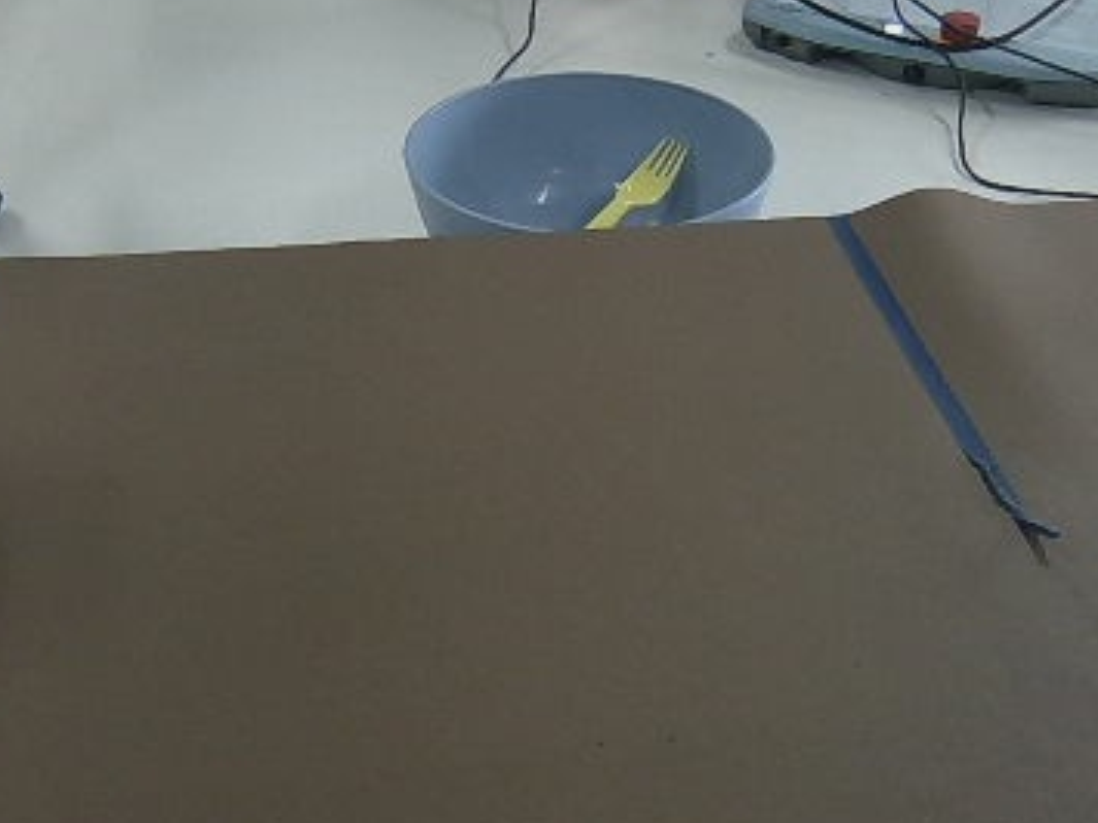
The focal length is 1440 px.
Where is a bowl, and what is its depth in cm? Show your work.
Pixel: (518, 153)
Edges: (406, 159), (771, 144)
Size in the image = sqrt((771 - 406)^2 + (159 - 144)^2) = 365 px
Actual size ≈ 19.4 cm
Distance = focal length * actual size / size in the image = 1440 * 19.4 / 365 = 76.5 cm
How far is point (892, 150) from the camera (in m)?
0.980
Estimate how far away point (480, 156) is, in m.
0.800
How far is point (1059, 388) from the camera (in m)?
0.581
